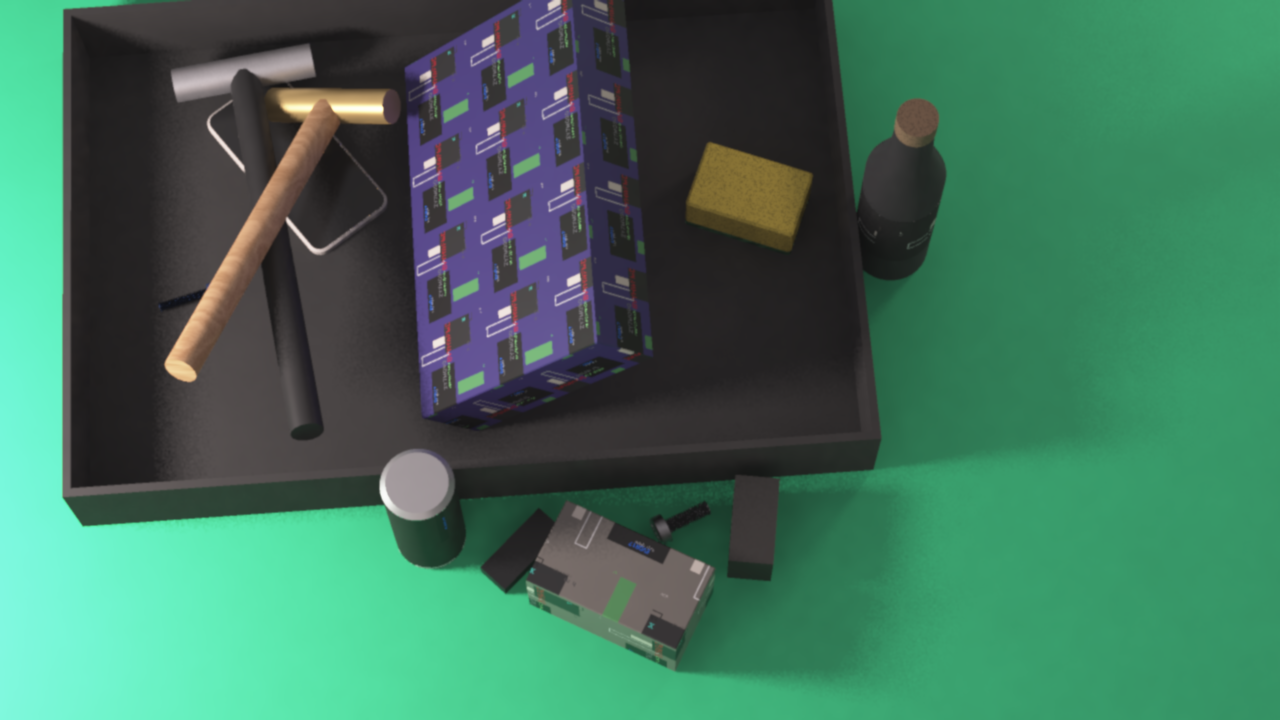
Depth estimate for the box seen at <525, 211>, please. ~1.93 m
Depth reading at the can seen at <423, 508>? ~1.85 m
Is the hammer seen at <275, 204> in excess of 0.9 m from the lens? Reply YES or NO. YES
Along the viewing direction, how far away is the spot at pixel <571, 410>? ~2.01 m
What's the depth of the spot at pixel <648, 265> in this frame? ~2.05 m
